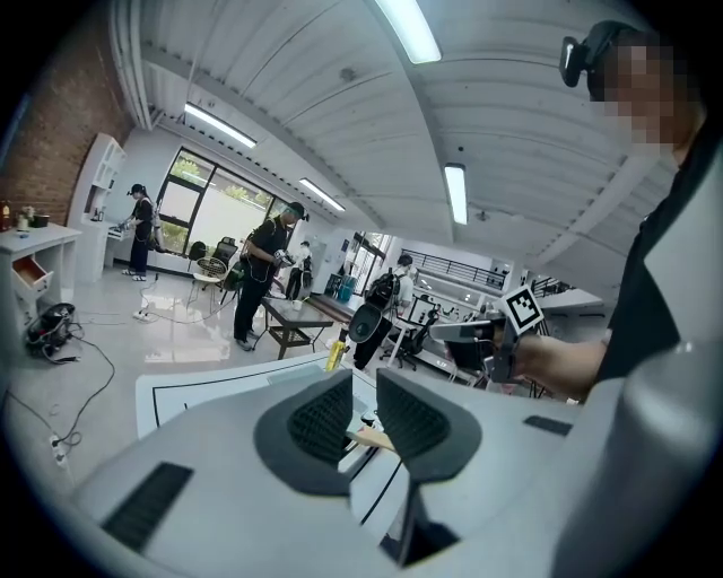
What's the as-the-crow-flies distance from the handle seen at (x=381, y=441) to the surface at (x=250, y=178)?
Answer: 488 centimetres.
depth of the surface at (x=250, y=178)
Answer: 316 centimetres.
Work out how far the surface at (x=315, y=290) is from the surface at (x=244, y=210).
Answer: 296 centimetres.
Tell me the distance from the viewpoint to the handle seen at (x=381, y=441).
Answer: 24 centimetres.
Estimate the distance between the camera and the surface at (x=348, y=263).
Answer: 514 centimetres.
How far away from the viewer does the surface at (x=315, y=290) sit?
Answer: 514 centimetres.
Tell me the distance from the viewpoint to the surface at (x=244, y=210).
Answer: 343 centimetres.
